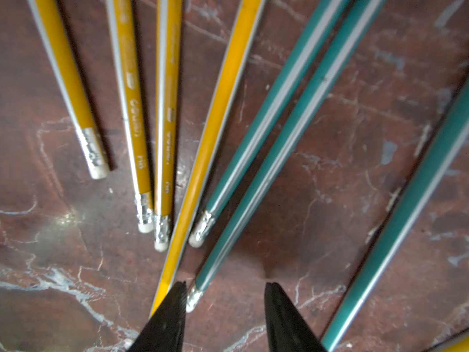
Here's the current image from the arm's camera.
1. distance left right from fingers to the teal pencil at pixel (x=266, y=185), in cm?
Right: 1.6 centimetres.
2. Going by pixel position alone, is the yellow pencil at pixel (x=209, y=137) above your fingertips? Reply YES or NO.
YES.
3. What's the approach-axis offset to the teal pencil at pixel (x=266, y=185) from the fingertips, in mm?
Around 8 millimetres.
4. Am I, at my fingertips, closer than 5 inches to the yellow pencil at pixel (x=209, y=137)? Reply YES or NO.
YES.
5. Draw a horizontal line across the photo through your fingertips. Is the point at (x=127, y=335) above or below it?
Below.
